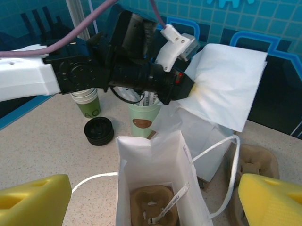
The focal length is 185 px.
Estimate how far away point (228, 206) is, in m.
0.466
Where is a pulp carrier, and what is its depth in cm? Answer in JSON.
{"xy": [151, 207], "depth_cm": 46.6}
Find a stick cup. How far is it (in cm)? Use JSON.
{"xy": [144, 118], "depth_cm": 53.5}
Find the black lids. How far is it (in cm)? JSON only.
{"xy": [99, 131], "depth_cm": 60.3}
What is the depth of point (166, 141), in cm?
31.4
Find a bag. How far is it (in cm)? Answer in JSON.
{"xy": [151, 160], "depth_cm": 34.8}
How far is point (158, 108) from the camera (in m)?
0.528
